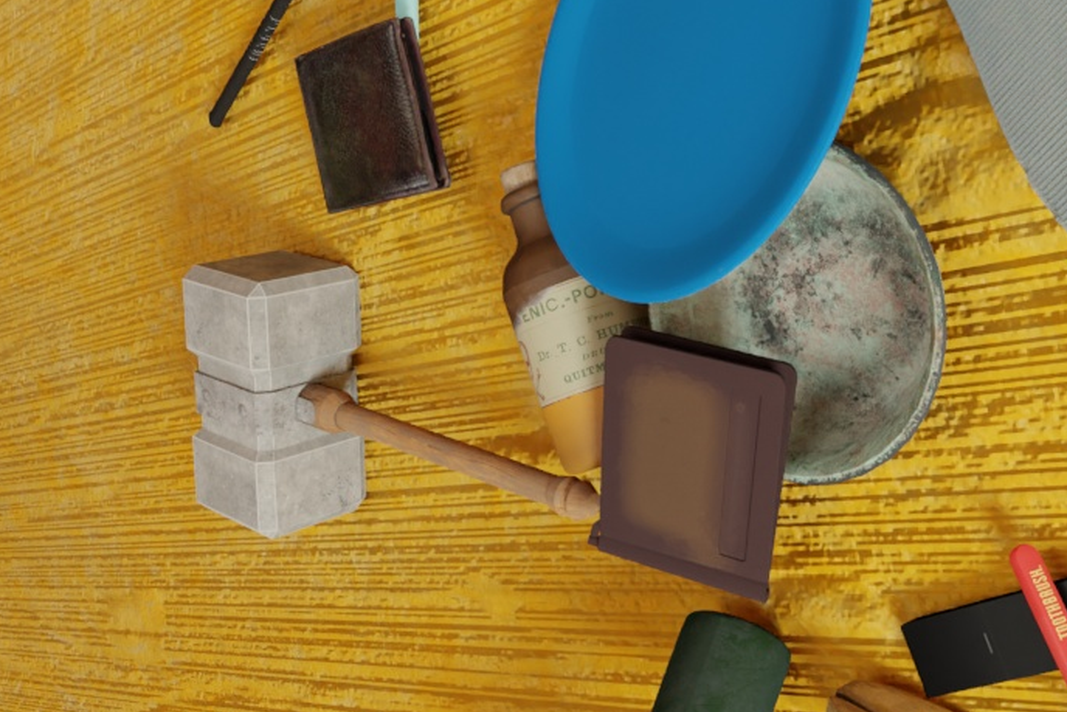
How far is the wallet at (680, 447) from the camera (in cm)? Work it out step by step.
Opposite edges: (706, 342), (675, 575)
True size ≈ 10.7 cm
Size in pixels = √((706 - 675)² + (575 - 342)²) = 235 px
Focal length ≈ 1420 px
Depth = focal length · true size / size in pixels = 1420 · 10.7 / 235 = 64.7 cm
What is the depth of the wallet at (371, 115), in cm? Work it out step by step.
Opposite edges: (350, 33), (390, 201)
True size ≈ 10.0 cm
Size in pixels = √((390 - 350)² + (201 - 33)²) = 173 px
Depth = focal length · true size / size in pixels = 1420 · 10.0 / 173 = 82.1 cm
